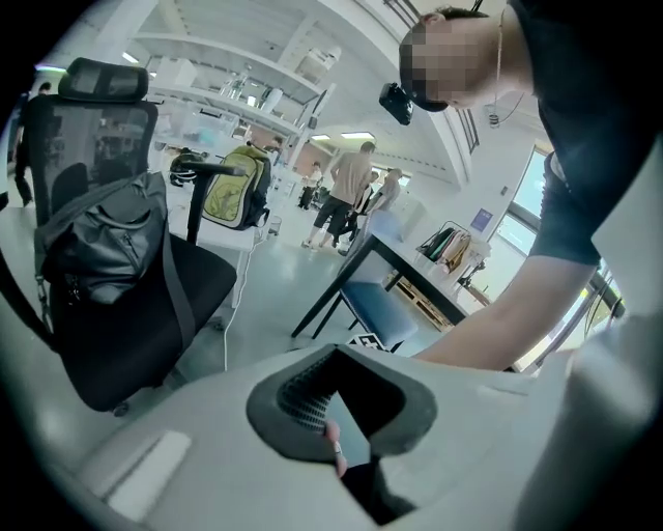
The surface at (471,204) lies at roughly 244 cm from the camera.
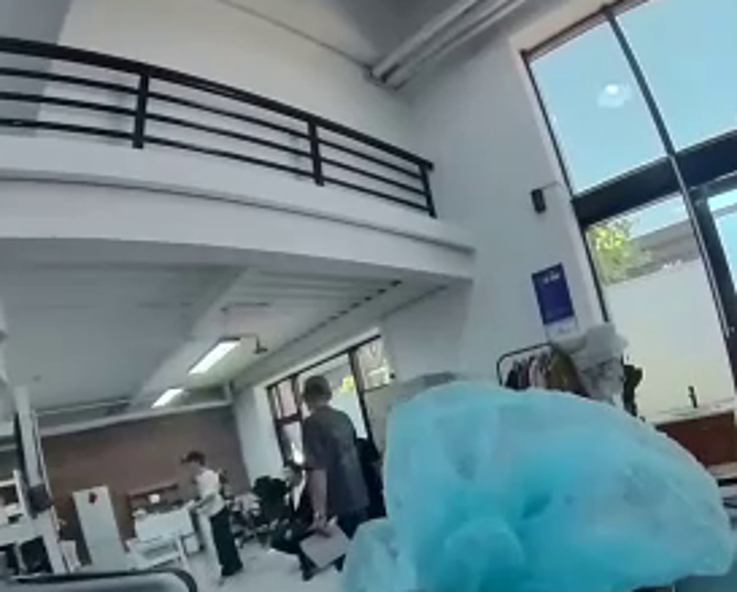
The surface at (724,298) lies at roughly 223 cm from the camera.
